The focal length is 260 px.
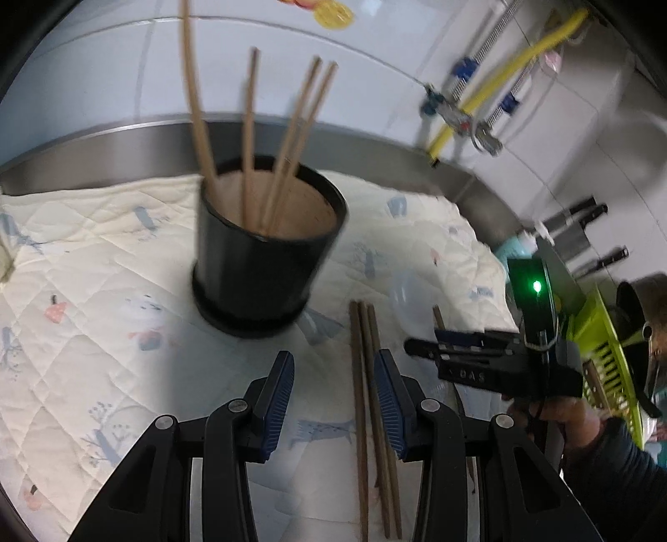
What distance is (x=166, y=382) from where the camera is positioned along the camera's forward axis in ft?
0.50

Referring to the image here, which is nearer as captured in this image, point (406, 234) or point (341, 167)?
point (341, 167)

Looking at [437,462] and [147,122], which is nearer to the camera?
[437,462]

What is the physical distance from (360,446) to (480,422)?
0.14 metres

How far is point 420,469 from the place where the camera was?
18.5 cm

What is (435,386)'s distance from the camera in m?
0.25

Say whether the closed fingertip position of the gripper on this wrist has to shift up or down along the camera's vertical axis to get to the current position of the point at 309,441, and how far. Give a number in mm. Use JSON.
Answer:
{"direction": "down", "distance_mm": 82}

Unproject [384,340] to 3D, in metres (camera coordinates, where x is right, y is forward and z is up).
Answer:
(0.053, 0.258, -0.053)

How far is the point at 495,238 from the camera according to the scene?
1.627 feet

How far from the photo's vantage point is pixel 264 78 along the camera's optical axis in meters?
0.19

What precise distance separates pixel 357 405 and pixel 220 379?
11.4 cm

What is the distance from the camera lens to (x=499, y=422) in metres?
0.06

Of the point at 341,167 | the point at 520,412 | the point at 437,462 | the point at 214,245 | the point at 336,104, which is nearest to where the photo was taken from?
the point at 437,462

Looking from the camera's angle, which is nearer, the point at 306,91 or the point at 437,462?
the point at 437,462

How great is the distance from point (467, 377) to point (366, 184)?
0.29m

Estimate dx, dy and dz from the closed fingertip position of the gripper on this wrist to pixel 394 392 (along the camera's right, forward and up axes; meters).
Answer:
(0.022, -0.044, -0.003)

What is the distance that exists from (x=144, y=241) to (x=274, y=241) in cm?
18.1

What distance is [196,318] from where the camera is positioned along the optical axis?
193 mm

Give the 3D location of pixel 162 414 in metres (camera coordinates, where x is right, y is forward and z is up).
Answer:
(-0.123, 0.139, -0.090)

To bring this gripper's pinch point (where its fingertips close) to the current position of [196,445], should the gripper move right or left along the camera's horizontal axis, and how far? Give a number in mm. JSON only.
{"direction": "left", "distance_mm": 44}

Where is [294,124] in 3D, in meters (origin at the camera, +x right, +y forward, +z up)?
(-0.031, 0.174, 0.133)

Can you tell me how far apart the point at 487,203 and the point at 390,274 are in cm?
37.2

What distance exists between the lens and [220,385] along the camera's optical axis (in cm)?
17.1

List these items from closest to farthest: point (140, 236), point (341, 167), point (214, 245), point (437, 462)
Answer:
point (437, 462), point (214, 245), point (140, 236), point (341, 167)

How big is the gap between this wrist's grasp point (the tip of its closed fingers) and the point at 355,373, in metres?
0.10

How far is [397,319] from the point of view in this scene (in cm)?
28.2

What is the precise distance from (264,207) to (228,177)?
39 mm
